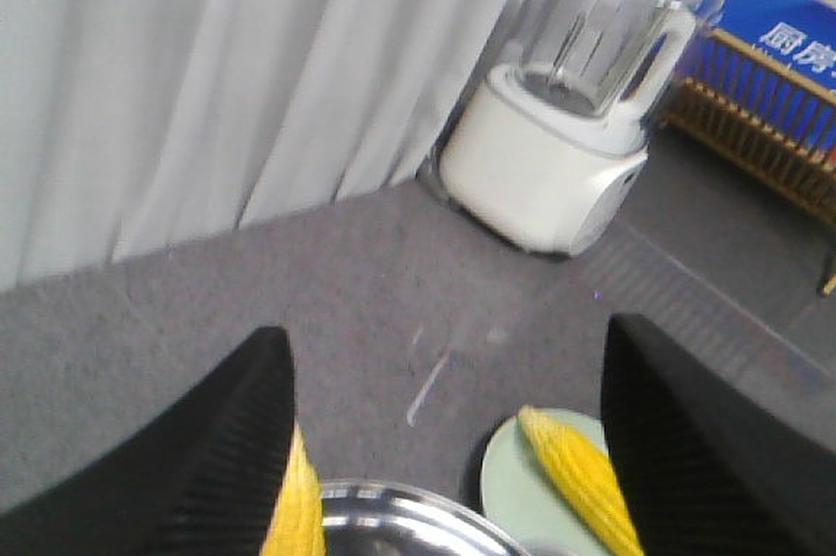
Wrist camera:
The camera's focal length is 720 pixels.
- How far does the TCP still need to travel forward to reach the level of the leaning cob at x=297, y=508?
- 12 cm.
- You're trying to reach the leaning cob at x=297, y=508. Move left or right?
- Left.
